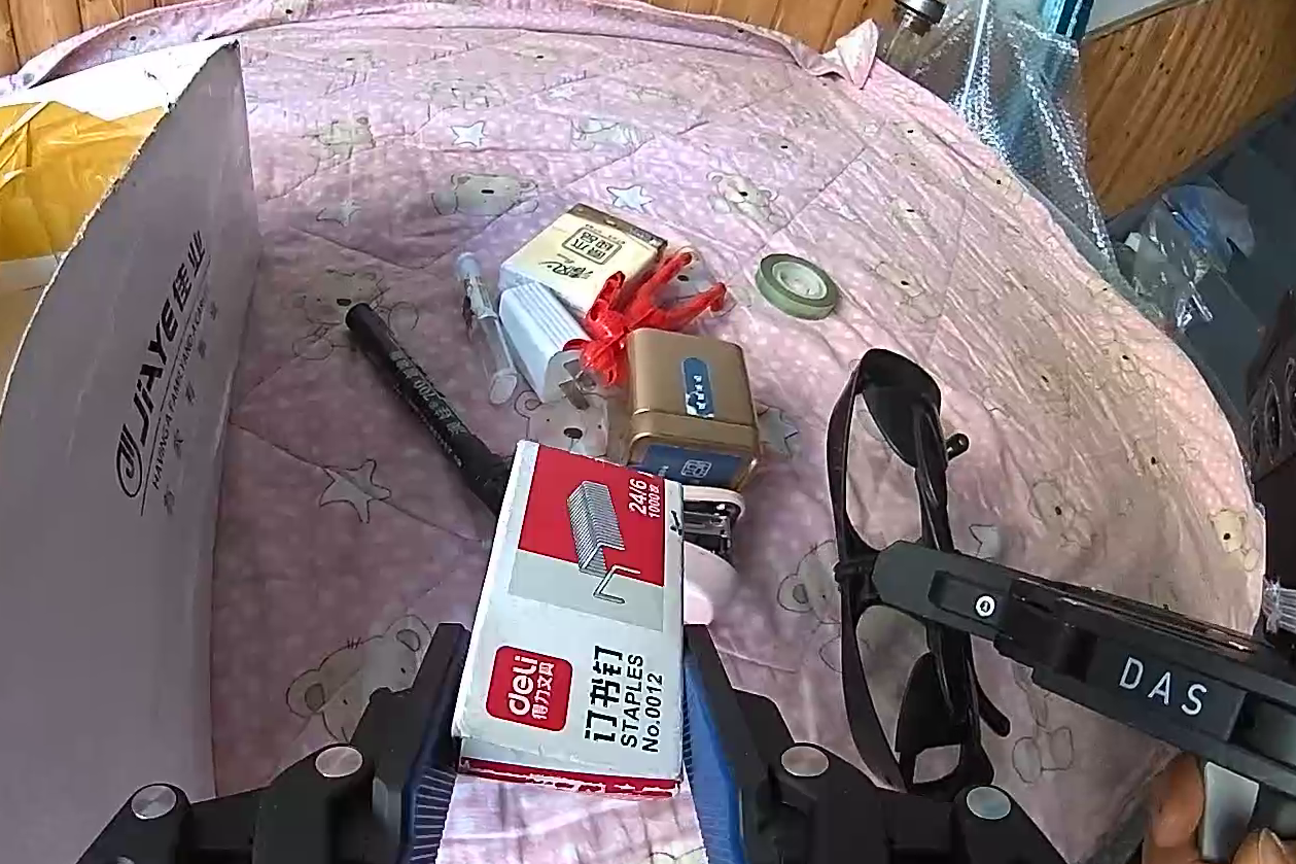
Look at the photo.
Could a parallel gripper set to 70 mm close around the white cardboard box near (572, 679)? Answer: Yes
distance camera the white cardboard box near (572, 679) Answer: Approx. 10.0 cm
